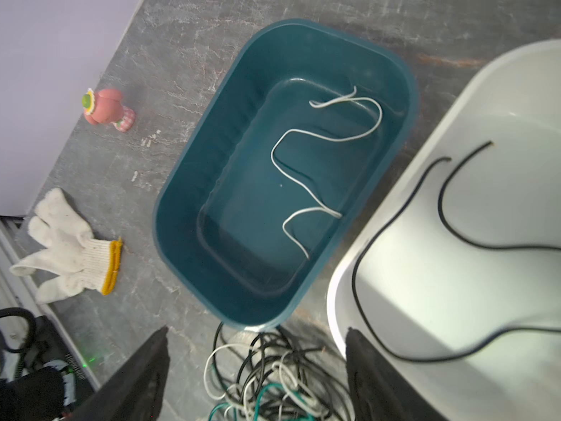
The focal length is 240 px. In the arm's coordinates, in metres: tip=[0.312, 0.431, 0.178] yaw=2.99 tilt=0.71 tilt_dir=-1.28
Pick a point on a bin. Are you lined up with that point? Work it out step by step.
Bin: at (521, 85)
Where the gripper would land if it went straight down: (297, 297)
Error right in the picture ≈ 0.165 m
Error up in the picture ≈ 0.144 m
Picture right, in the arm's axes = (cos(yaw), sin(yaw)) = (cos(2.99), sin(2.99)) = (-0.989, 0.151)
Picture up, in the arm's axes = (-sin(yaw), cos(yaw)) = (-0.151, -0.989)
Move = error right × picture right + error up × picture up = 0.165 × (-0.989, 0.151) + 0.144 × (-0.151, -0.989) = (-0.185, -0.118) m
Goal = tip + move = (0.312, 0.431) + (-0.185, -0.118) = (0.127, 0.313) m
Length of the move = √((-0.185)² + (-0.118)²) = 0.219 m
Lined up (within 0.02 m)? 0.219 ≥ 0.02, so no
